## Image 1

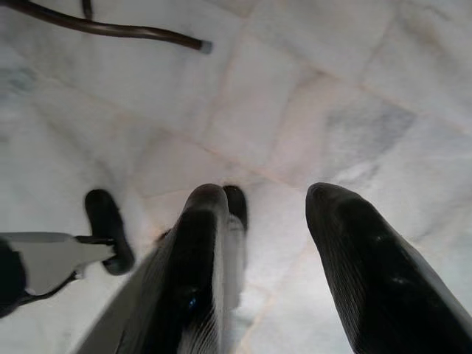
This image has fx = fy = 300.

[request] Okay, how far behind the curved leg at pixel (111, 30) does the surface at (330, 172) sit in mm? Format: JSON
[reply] {"value_mm": 91}
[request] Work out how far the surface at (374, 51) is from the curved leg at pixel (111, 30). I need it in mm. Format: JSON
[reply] {"value_mm": 533}
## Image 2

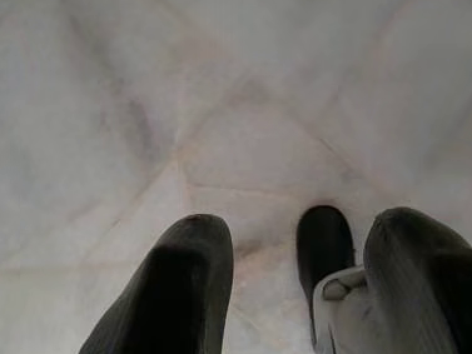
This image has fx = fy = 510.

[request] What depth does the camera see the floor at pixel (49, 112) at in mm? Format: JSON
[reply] {"value_mm": 716}
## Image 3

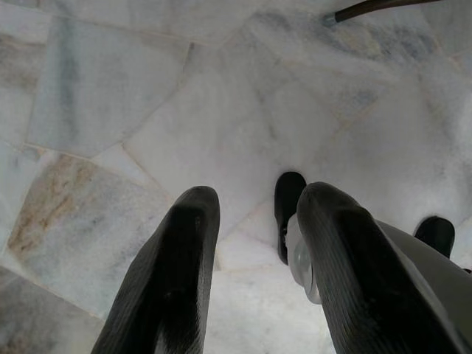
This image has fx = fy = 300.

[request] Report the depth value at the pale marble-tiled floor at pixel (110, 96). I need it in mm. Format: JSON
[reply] {"value_mm": 695}
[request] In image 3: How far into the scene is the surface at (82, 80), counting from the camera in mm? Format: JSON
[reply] {"value_mm": 703}
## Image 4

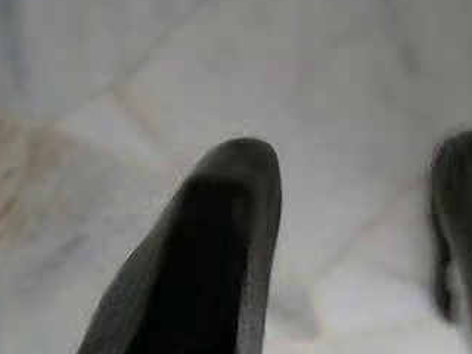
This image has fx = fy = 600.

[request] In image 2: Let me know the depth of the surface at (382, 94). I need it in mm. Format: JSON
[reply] {"value_mm": 661}
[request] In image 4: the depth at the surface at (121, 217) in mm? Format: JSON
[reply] {"value_mm": 728}
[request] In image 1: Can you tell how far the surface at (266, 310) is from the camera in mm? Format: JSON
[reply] {"value_mm": 652}
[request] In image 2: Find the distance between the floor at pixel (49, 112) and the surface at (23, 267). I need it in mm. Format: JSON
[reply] {"value_mm": 216}
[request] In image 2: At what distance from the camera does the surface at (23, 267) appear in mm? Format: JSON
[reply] {"value_mm": 707}
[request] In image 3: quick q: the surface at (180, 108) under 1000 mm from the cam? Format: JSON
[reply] {"value": true}
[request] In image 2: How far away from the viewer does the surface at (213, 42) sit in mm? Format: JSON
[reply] {"value_mm": 692}
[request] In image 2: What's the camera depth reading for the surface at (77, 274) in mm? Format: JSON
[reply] {"value_mm": 696}
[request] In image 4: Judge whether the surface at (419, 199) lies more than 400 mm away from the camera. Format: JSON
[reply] {"value": true}
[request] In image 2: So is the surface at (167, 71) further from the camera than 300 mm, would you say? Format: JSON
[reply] {"value": true}
